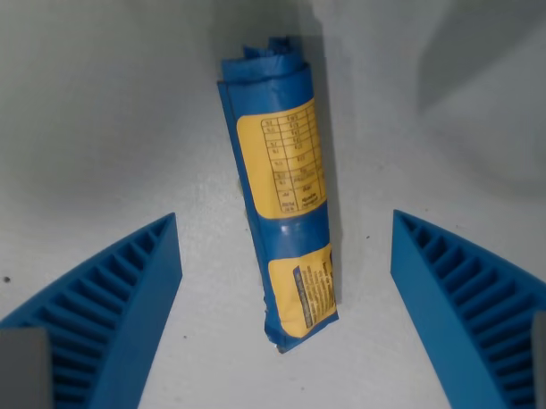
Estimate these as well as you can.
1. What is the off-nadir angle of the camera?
26 deg
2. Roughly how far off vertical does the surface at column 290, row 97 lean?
70 deg
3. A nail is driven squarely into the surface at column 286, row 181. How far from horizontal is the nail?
85 deg
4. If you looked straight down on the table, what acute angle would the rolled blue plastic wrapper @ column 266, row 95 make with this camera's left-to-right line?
81 deg
